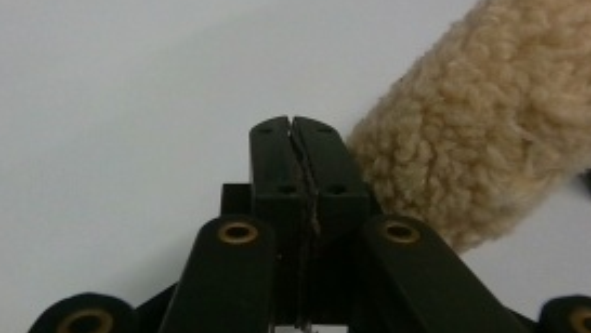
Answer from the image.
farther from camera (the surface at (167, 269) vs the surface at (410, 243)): The surface at (167, 269)
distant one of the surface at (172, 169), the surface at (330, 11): The surface at (330, 11)
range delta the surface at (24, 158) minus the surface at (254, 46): -5.3 centimetres
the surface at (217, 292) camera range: 6.2 centimetres
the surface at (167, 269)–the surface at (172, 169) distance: 4.4 centimetres
